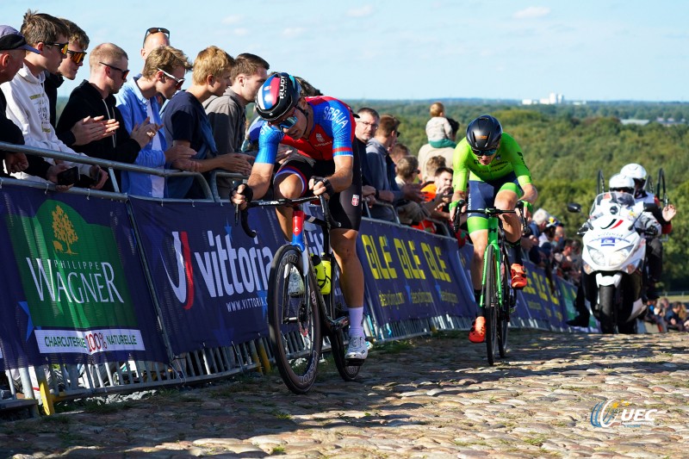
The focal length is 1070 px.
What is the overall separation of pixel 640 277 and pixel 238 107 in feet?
24.7

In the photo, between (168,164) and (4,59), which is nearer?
(4,59)

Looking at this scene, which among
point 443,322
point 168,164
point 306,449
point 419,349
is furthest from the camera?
point 443,322

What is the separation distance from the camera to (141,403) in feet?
22.9

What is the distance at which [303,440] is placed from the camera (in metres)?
5.77

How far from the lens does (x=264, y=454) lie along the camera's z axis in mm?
5383

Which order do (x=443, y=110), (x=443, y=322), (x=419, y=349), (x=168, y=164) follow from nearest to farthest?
(x=168, y=164) → (x=419, y=349) → (x=443, y=322) → (x=443, y=110)

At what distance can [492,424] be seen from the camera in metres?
6.51

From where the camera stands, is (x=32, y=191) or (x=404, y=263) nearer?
(x=32, y=191)

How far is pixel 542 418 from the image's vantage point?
678 centimetres

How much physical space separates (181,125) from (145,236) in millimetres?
1541

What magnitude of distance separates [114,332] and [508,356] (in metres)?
4.67

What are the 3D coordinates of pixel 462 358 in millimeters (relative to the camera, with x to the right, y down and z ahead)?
(1149, 1254, 10398)

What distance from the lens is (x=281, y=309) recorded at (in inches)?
281

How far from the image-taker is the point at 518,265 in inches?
414

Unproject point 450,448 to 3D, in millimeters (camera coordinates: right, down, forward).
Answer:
(567, 1165, 5707)

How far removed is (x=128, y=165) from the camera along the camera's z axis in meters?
7.96

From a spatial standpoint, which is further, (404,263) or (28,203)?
(404,263)

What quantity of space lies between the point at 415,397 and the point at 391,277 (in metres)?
4.92

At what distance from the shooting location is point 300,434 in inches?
234

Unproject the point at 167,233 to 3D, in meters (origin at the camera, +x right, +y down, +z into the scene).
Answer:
(-1.34, 0.03, 8.12)

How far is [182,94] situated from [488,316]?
3326mm

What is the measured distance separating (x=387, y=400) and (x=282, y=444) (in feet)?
6.02
